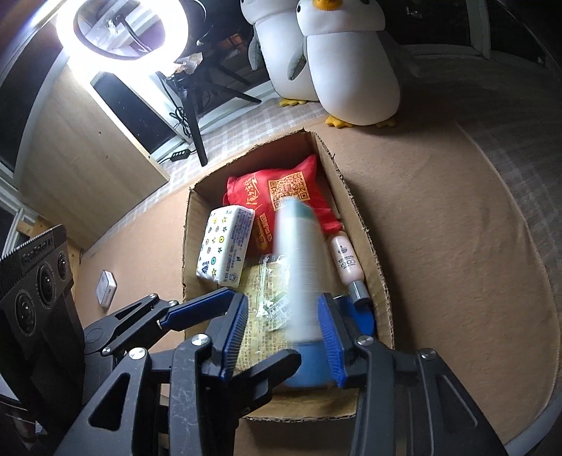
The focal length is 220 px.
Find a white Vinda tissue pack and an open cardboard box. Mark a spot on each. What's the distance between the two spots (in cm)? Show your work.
White Vinda tissue pack: pixel (226, 245), depth ≈ 19.4 cm
Open cardboard box: pixel (376, 267), depth ≈ 14.0 cm
Gap in the image plane ≈ 11.8 cm
Depth gap = 19.4 − 14.0 = 5.4 cm
Straight-line distance = √(gap in the image plane² + depth gap²) = √(11.8² + 5.4²) = 13.0 cm
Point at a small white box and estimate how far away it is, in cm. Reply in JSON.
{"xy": [105, 289], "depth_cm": 36.1}
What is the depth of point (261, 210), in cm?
21.5
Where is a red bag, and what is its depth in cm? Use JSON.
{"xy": [288, 197], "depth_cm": 20.5}
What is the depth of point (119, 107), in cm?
34.7
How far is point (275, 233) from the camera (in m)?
0.211
